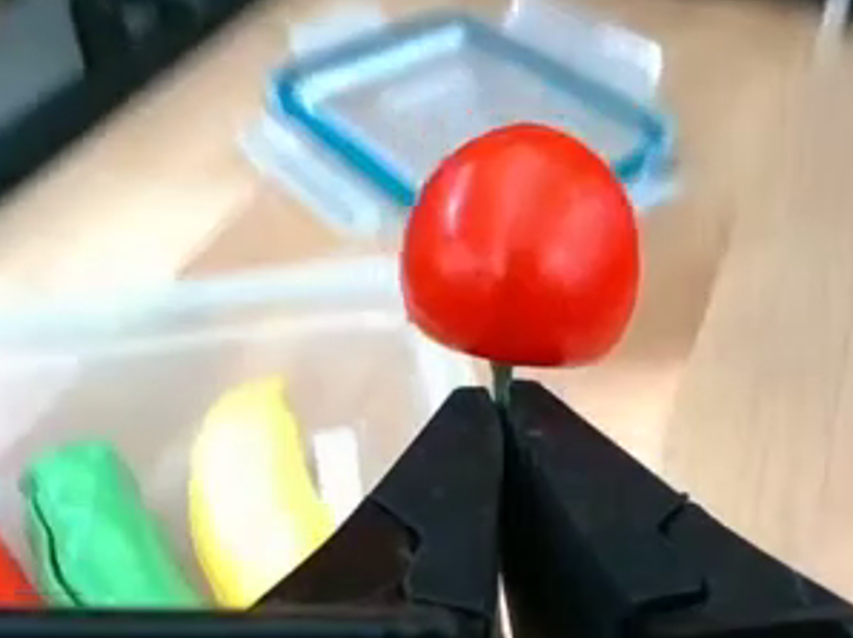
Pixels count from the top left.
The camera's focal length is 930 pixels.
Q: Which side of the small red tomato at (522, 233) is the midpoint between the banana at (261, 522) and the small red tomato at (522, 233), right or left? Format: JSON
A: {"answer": "left"}
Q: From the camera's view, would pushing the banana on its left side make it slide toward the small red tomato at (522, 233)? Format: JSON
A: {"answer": "yes"}
